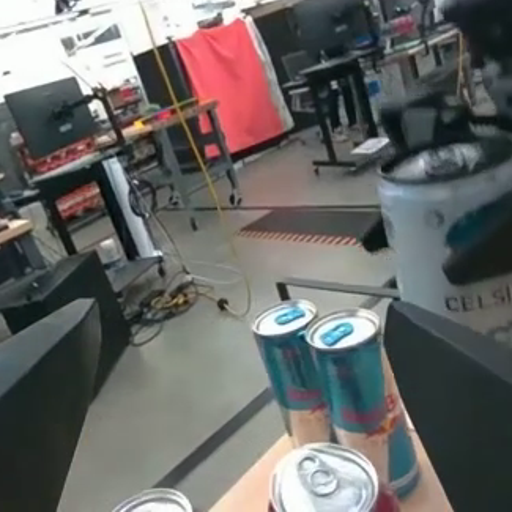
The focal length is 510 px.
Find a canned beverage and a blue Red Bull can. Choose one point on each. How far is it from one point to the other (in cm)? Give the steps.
Canned beverage: pixel (323, 479), depth ≈ 24.9 cm
Blue Red Bull can: pixel (344, 333), depth ≈ 34.4 cm
Difference across the image ≈ 6.5 cm
Depth difference = 34.4 - 24.9 = 9.5 cm
Distance = √(difference across the image² + depth difference²) = √(6.5² + 9.5²) = 11.5 cm
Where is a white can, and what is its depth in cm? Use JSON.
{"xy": [441, 181], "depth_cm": 20.3}
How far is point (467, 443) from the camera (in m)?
0.080
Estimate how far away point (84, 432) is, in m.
2.165
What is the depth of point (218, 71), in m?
5.249
